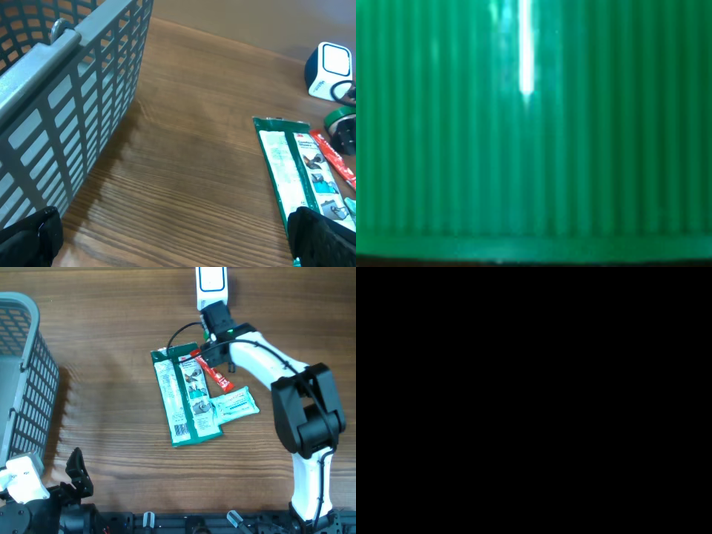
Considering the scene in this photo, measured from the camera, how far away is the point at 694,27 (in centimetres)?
5.0

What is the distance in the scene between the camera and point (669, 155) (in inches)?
1.93

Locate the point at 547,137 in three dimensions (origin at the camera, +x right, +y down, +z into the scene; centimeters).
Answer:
(0.1, 0.0, 5.0)

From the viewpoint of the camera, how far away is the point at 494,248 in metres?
0.050

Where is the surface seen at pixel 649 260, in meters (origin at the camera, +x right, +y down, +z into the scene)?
(0.010, 0.011, 0.048)

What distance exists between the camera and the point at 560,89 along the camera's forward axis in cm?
5.0

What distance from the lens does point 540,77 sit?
50mm

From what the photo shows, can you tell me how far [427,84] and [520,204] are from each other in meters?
0.013

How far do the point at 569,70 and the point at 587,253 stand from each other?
0.61 inches

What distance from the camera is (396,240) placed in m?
0.053

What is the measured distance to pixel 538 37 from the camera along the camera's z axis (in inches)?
1.99

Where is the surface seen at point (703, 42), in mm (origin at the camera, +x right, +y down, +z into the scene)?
(15, -8, 50)

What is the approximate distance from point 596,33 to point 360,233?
0.028 meters

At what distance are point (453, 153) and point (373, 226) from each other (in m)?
0.011

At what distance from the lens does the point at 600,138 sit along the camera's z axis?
49 mm

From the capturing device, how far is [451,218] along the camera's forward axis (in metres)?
0.051
